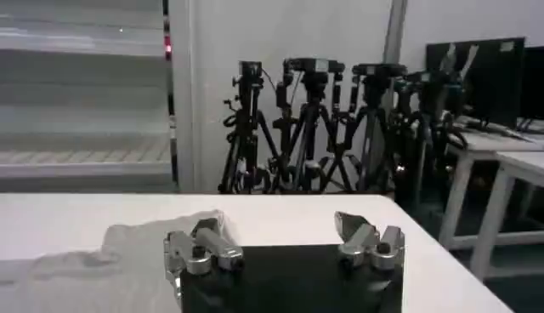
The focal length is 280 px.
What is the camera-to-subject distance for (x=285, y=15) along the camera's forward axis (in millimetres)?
1417

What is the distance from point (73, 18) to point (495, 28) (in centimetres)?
218.3

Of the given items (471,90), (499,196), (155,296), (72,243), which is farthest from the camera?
(471,90)

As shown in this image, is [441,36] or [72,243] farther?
[441,36]

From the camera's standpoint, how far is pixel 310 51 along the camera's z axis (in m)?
1.495

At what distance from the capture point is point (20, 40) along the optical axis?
0.783 meters

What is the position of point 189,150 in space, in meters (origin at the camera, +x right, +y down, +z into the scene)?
(-0.401, -0.051, 1.311)

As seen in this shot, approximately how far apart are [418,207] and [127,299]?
1187mm

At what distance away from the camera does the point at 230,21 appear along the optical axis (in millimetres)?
1354

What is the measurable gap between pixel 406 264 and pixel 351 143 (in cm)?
99.2

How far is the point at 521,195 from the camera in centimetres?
194.1

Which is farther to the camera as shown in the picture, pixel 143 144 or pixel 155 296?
pixel 143 144

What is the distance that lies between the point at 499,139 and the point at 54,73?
190.3 cm

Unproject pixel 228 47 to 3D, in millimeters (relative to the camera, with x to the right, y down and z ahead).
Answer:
(-231, -562, 1379)

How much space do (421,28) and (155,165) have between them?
1588 millimetres

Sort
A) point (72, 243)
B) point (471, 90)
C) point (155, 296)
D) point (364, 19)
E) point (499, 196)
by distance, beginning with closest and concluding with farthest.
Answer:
point (155, 296) → point (72, 243) → point (499, 196) → point (471, 90) → point (364, 19)

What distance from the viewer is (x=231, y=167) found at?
1.036 m

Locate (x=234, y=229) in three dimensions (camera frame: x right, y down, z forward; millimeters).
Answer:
(-66, 108, 454)

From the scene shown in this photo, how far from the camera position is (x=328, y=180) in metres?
1.281

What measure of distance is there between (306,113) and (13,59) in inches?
45.39

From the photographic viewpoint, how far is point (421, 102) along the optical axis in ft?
4.023

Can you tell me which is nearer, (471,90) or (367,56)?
(471,90)

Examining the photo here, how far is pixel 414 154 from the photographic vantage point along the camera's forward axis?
1.244 metres
